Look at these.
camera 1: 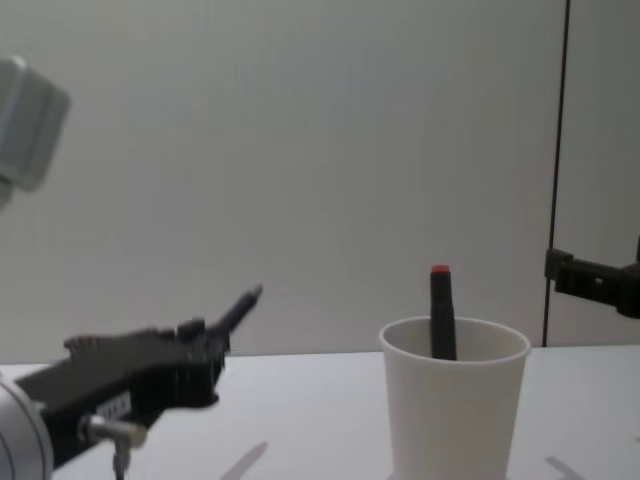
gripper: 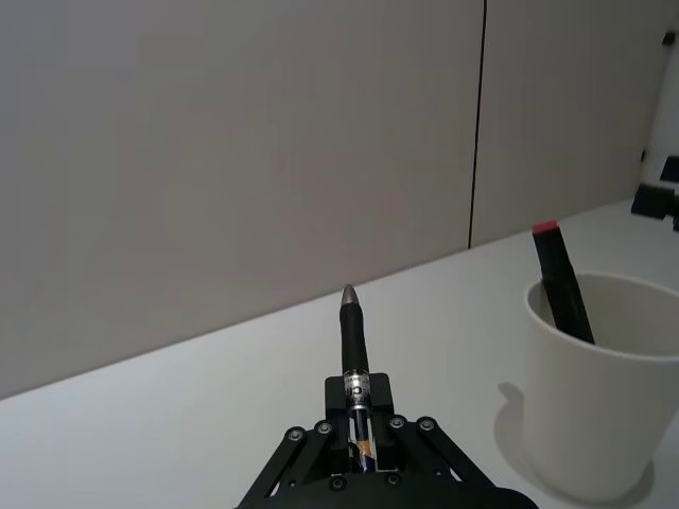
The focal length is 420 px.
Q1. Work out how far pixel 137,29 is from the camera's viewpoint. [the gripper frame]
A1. 309 mm

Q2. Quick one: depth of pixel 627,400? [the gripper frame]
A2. 195 mm

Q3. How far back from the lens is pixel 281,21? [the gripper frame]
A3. 359 mm

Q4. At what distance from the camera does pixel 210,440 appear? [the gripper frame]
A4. 297 mm

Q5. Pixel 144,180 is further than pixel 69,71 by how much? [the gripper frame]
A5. 49 mm

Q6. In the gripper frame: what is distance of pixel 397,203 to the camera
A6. 489 mm

